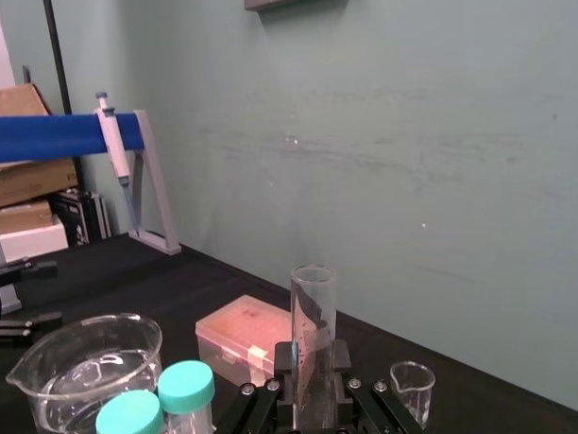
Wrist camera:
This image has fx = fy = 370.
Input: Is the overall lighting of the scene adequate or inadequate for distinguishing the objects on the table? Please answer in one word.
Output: Adequate
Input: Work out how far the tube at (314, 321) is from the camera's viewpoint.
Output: In camera coordinates, the tube at (314, 321) has a depth of 0.146m.
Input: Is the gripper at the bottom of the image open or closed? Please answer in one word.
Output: Closed
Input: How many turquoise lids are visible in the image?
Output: Two turquoise lids
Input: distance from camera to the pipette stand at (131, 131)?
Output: The range from the camera to the pipette stand at (131, 131) is 0.690m.
